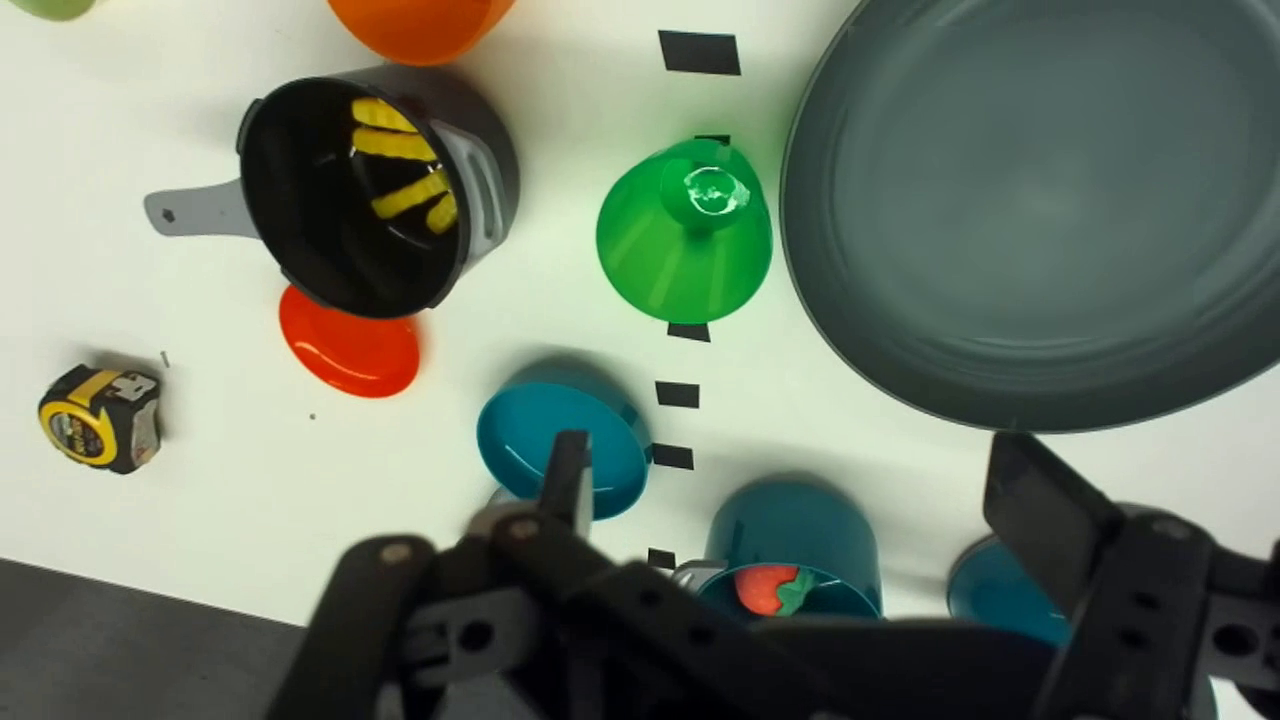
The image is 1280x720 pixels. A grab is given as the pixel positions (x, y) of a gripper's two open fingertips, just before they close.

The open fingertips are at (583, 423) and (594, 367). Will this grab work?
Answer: Yes

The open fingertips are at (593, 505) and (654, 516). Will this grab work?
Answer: No

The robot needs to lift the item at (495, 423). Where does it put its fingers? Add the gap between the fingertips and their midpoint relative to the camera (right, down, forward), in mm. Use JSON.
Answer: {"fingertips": [[558, 449], [574, 345]], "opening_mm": 87, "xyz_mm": [-50, 25, 477]}

